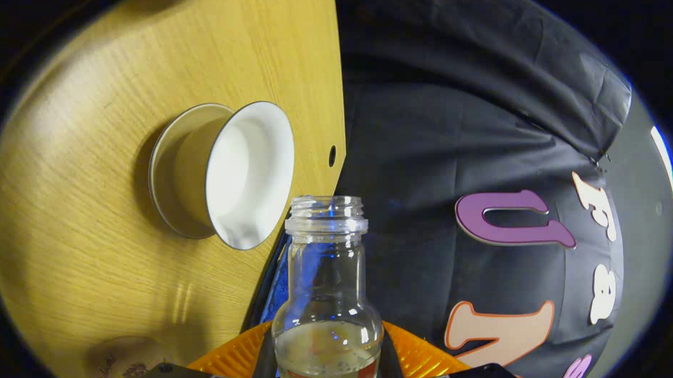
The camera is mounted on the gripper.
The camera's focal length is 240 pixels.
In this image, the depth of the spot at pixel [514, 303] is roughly 35.3 cm.
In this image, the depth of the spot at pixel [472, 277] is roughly 42.4 cm.
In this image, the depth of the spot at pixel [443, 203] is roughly 51.1 cm.
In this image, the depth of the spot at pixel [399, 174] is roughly 55.6 cm.
